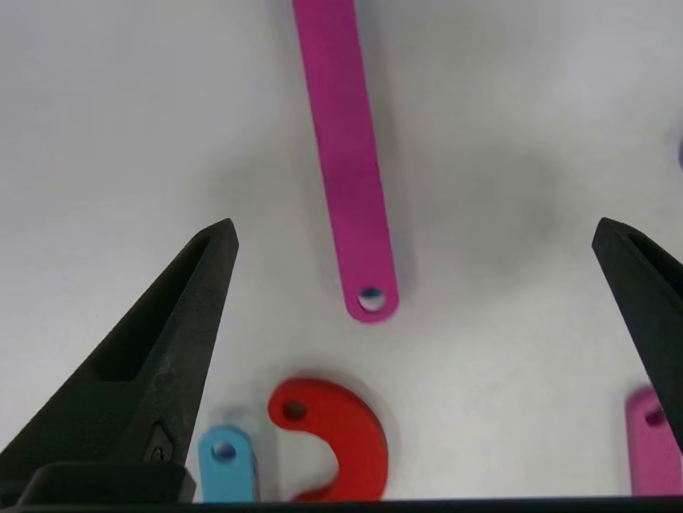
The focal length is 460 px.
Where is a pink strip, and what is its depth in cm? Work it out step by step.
Pixel: (361, 264)
Opposite edges: (320, 163), (376, 154)
Apparent size = √((376 - 320)² + (163 - 154)²) = 57 px
Physical size ≈ 1.9 cm
Distance from the camera = focal length × physical size / apparent size = 460 × 1.9 / 57 = 15.3 cm
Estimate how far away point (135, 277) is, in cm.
17.6
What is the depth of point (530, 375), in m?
0.183
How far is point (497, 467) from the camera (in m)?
0.189
